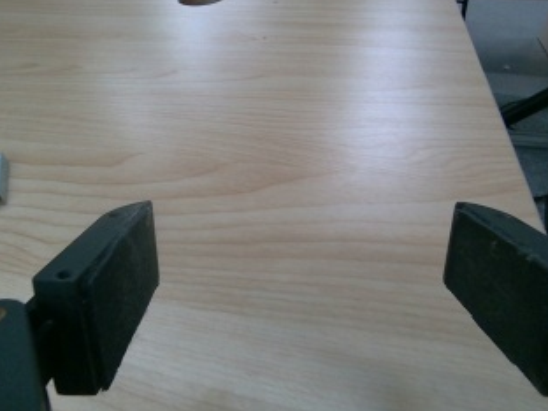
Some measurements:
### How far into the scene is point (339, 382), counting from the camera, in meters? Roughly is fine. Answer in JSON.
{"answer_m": 0.12}

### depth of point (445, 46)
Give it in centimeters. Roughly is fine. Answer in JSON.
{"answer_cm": 29}

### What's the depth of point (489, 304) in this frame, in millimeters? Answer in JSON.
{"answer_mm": 81}

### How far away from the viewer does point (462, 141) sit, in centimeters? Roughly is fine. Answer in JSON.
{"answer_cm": 21}

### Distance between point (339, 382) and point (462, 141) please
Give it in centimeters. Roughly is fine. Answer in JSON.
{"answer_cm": 15}

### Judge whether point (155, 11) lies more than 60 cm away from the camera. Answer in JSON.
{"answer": false}

